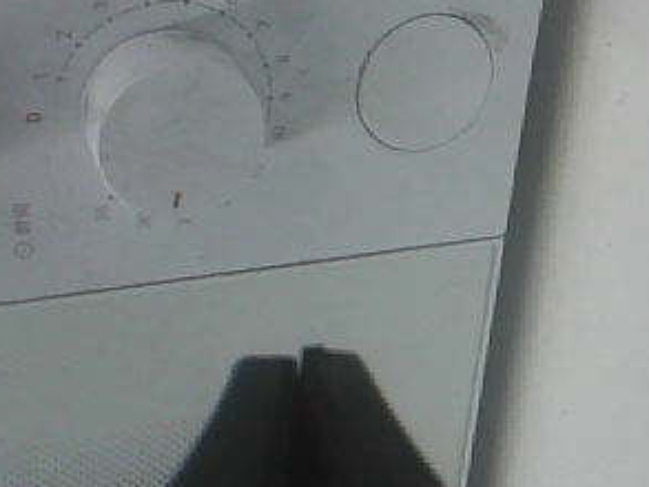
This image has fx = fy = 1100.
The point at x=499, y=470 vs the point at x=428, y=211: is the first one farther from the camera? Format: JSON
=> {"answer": true}
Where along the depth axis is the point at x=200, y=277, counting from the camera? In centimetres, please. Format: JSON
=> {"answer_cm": 26.6}
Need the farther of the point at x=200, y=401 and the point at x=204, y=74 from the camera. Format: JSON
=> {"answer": "point at x=200, y=401"}
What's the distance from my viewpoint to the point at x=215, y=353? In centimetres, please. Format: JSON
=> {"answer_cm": 27.8}
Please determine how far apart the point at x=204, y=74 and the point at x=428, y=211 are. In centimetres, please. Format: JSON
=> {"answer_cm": 8.1}
